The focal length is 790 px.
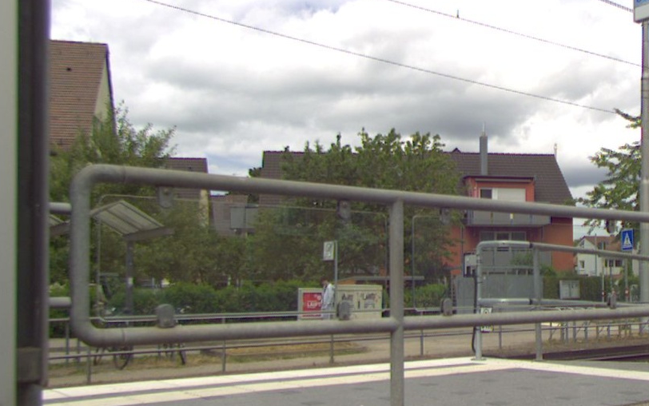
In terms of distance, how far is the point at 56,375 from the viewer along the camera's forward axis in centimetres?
1319

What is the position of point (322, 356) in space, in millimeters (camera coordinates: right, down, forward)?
(6, 2805, 15065)

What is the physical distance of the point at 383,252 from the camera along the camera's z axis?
3361 cm

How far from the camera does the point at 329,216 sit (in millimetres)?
34514

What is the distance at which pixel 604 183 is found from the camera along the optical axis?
34.8 meters

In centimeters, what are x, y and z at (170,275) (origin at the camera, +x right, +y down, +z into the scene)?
(-494, 234, 2728)

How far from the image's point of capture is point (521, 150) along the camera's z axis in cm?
5226

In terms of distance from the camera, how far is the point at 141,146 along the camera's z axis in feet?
98.7

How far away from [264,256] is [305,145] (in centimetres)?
490

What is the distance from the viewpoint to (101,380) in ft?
38.6

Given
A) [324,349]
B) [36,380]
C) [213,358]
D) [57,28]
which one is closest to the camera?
[57,28]

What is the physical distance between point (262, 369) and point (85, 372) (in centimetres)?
286

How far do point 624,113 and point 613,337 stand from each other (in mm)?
22024

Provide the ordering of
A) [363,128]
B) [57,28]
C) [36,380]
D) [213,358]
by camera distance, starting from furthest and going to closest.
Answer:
[363,128] → [213,358] → [36,380] → [57,28]

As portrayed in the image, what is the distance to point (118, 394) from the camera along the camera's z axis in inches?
431

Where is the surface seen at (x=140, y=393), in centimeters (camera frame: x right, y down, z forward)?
(-244, 250, 1113)

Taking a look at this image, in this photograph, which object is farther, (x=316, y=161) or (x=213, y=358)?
(x=316, y=161)

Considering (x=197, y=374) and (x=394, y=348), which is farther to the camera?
(x=394, y=348)

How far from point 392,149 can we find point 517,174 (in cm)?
1398

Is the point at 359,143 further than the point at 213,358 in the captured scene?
Yes

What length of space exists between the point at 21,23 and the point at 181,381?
390 inches

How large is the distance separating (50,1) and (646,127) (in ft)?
66.4

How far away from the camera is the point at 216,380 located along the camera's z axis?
38.5ft
